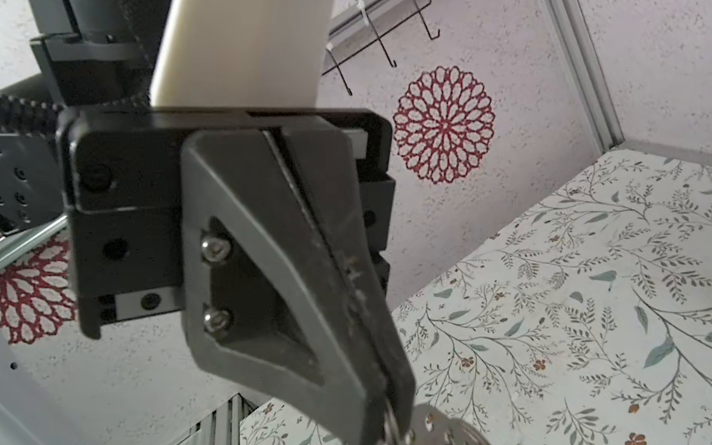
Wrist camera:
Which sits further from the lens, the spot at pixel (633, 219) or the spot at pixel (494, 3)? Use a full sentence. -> Comparing the spot at pixel (494, 3) with the spot at pixel (633, 219), the object at greater depth is the spot at pixel (494, 3).
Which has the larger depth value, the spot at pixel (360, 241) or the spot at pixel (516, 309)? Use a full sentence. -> Ranking the spot at pixel (360, 241) and the spot at pixel (516, 309) by depth, the farther comes out as the spot at pixel (516, 309).
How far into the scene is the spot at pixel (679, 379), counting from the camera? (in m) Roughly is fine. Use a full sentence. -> The distance between the lens and the spot at pixel (679, 379) is 0.42 metres.
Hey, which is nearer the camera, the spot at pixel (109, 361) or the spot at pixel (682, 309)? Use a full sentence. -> Of the spot at pixel (109, 361) and the spot at pixel (682, 309), the one in front from the camera's view is the spot at pixel (682, 309).
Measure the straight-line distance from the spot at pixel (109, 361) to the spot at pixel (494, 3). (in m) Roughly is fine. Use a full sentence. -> A string stretched from the spot at pixel (109, 361) to the spot at pixel (494, 3) would measure 0.76 metres.
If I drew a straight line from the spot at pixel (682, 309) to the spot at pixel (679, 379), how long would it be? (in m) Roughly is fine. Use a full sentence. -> The real-world distance between the spot at pixel (682, 309) and the spot at pixel (679, 379) is approximately 0.08 metres.
